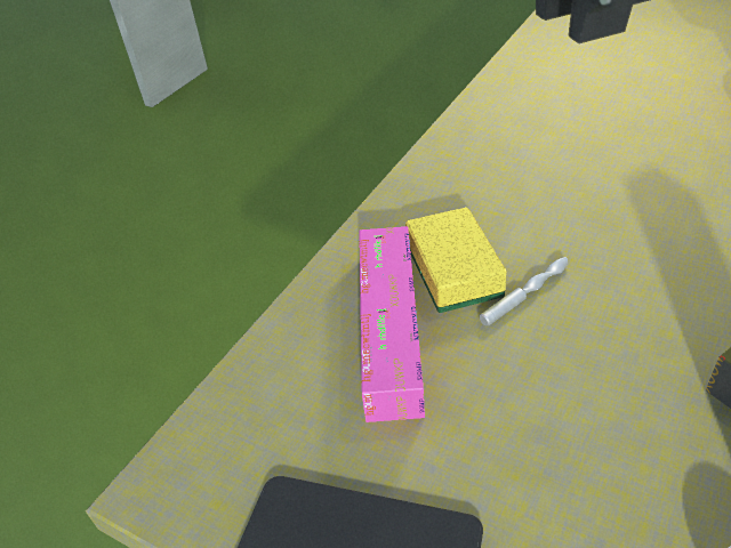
does the point at (493, 460) sit further than 22 cm away from the lens
(yes/no)
Answer: yes
How far from the camera would you say the point at (673, 353) is? Tell me briefly.
Answer: About 53.4 cm from the camera.
From where this photo was taken, how far away is the box seen at (388, 328)? Tell me briefly.
Answer: 53.3 cm or so.
How far off is the sponge seen at (456, 259) from whoever took this picture? Tell me briefly.
Answer: It's 58.9 cm away.
If I'm looking through this camera, how far away is the point at (394, 291)? Tell me briefly.
Answer: Roughly 56.1 cm.
